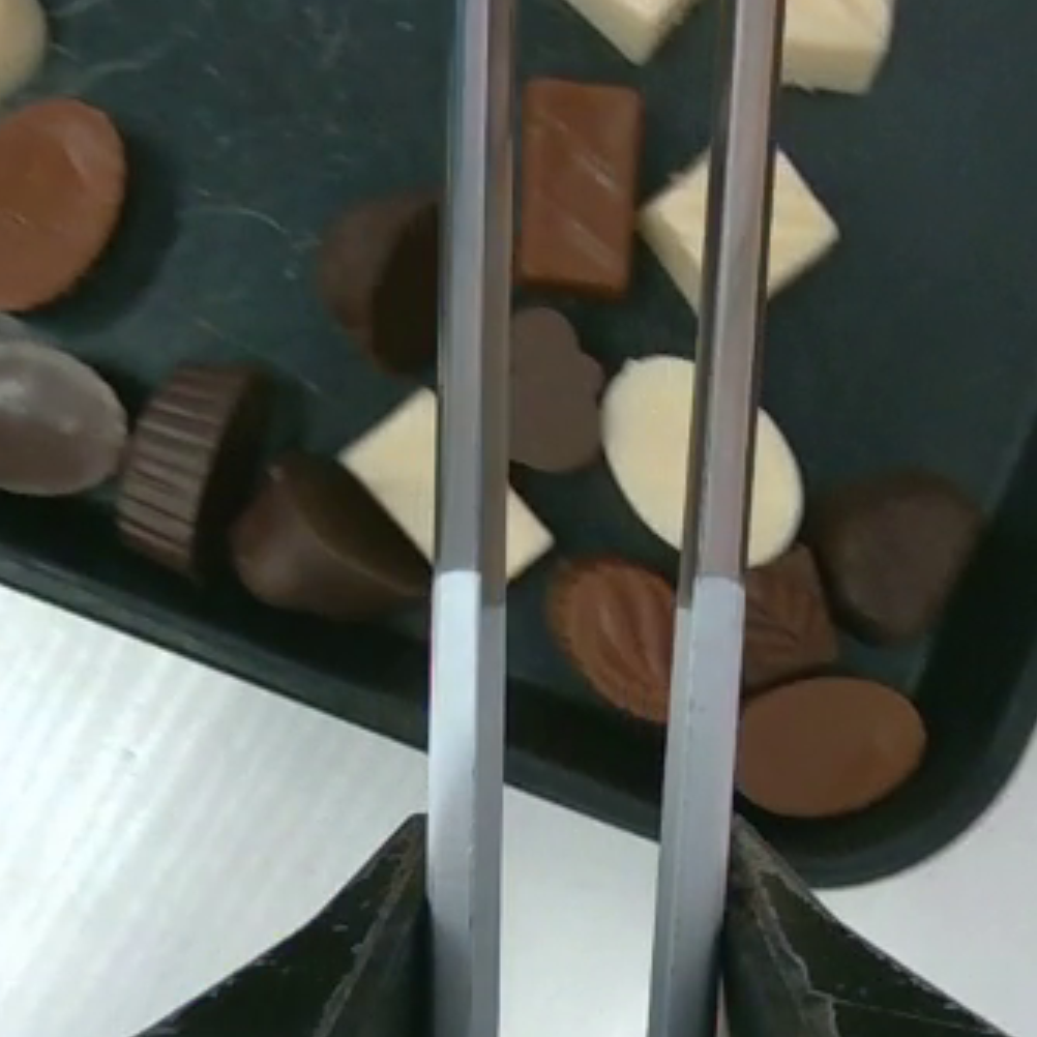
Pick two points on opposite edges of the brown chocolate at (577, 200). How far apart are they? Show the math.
True span ≈ 3.3 cm
Edge pixels: (573, 288), (584, 84)
Span in pixels = √((584 − 573)² + (288 − 84)²) = 204 px
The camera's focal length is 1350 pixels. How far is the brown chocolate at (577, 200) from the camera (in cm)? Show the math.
Depth = focal length × true span / span in pixels = 1350 × 3.3 / 204 = 21.8 cm
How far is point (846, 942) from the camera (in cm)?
10.3
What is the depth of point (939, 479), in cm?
24.3
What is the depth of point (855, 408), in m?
0.247
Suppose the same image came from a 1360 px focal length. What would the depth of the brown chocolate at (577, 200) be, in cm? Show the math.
Depth = focal length × true span / span in pixels = 1360 × 3.3 / 204 = 22.0 cm
